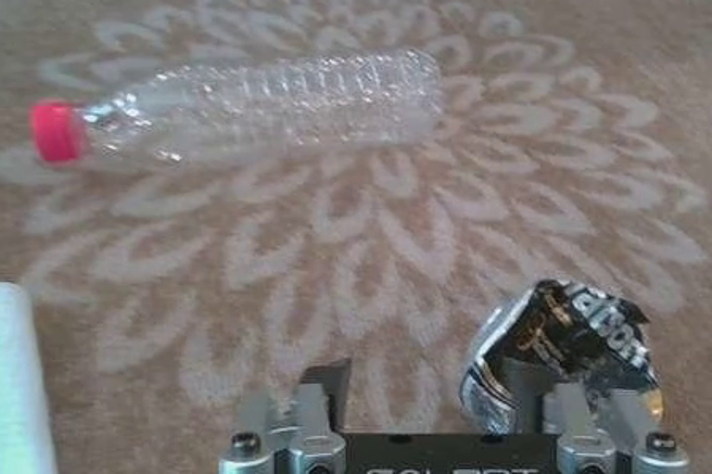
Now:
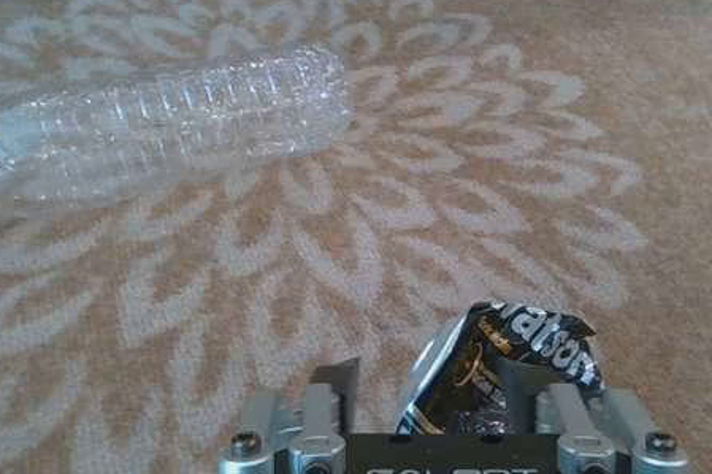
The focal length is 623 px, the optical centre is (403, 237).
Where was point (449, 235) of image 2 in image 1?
[519, 230]
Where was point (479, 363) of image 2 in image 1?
[541, 332]
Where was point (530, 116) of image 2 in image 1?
[604, 134]
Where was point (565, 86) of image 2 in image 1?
[640, 110]
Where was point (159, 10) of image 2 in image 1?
[273, 9]
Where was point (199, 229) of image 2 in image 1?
[297, 198]
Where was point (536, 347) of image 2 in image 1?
[594, 326]
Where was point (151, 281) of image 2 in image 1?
[254, 237]
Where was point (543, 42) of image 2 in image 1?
[621, 68]
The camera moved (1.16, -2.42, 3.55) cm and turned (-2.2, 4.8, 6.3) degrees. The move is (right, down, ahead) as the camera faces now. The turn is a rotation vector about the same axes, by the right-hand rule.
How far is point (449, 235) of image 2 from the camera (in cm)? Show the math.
Same point in image 1: (519, 230)
Lens distortion: small
Corrected for the turn = (519, 230) rotated by (2.2, -4.8, -6.3) degrees = (463, 197)
Disparity in y = 197 − 235 = -38 px
Pixels from centre = 197 − 237 = -40 px
Depth = (focal length × move down − pixels from centre × move ahead) ÷ disparity = (623 × (-2.42) − (-40) × 3.55) ÷ (-38) = (-1507.66 − (-142)) ÷ (-38) = -1365.66 ÷ (-38) = 35.9 cm
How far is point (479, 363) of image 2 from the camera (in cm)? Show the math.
Same point in image 1: (541, 332)
Lens distortion: small
Corrected for the turn = (541, 332) rotated by (2.2, -4.8, -6.3) degrees = (495, 294)
Disparity in y = 294 − 363 = -69 px
Pixels from centre = 294 − 237 = 57 px
Depth = (focal length × move down − pixels from centre × move ahead) ÷ disparity = (623 × (-2.42) − 57 × 3.55) ÷ (-69) = (-1507.66 − 202.35) ÷ (-69) = -1710.01 ÷ (-69) = 24.8 cm
